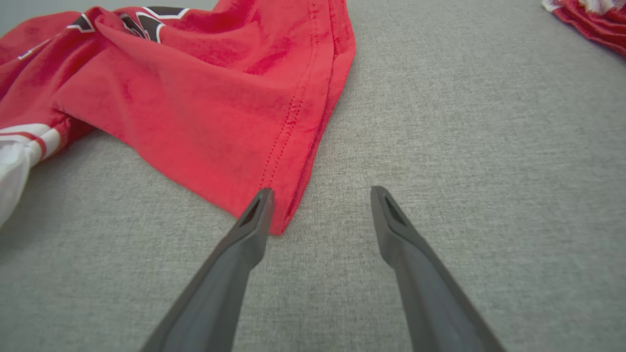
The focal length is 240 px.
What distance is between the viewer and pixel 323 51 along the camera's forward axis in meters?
0.173

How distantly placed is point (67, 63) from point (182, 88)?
12.0 centimetres

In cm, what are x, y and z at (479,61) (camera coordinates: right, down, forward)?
(11.4, -7.8, 16.2)

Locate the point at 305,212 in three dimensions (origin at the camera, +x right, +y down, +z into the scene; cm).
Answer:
(-0.3, 1.8, 11.8)

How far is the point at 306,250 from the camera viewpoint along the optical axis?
0.108 meters

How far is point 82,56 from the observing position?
178mm

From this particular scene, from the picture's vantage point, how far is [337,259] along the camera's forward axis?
104 mm

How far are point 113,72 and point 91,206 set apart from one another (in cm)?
9.4

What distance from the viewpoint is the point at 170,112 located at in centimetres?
15.0

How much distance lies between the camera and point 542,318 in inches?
3.28

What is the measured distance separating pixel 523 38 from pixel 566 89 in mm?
62

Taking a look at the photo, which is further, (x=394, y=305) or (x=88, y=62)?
(x=88, y=62)

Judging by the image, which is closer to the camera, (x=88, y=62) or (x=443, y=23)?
(x=88, y=62)

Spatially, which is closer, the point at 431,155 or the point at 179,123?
the point at 431,155

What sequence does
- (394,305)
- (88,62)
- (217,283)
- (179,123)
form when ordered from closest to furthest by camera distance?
(217,283)
(394,305)
(179,123)
(88,62)

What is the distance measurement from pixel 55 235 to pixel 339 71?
19.8cm

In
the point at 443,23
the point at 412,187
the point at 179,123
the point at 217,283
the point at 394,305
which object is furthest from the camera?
the point at 443,23

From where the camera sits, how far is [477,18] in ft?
0.655

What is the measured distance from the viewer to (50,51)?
17.2 centimetres

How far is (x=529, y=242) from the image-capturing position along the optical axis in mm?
97

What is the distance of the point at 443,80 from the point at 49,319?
257mm

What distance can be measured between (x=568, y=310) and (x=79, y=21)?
0.340 metres

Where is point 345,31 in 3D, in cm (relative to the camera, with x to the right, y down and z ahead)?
(2.6, -11.1, 18.6)
